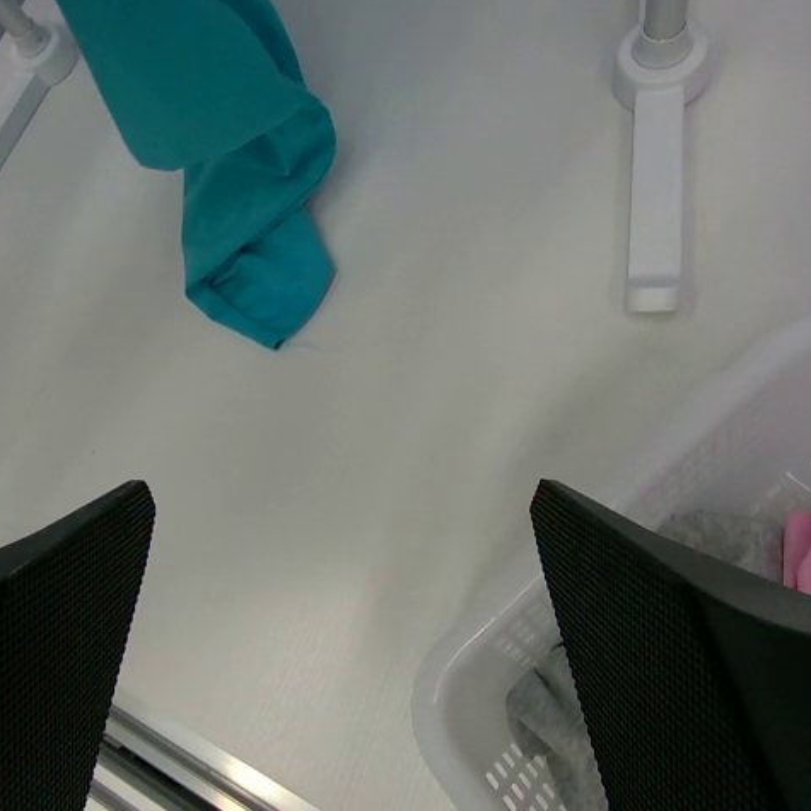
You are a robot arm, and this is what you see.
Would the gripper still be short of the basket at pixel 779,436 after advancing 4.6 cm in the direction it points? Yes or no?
yes
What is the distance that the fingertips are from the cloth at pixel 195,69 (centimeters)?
It's 31.4 cm.
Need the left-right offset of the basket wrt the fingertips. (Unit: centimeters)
20.8 cm right, roughly.
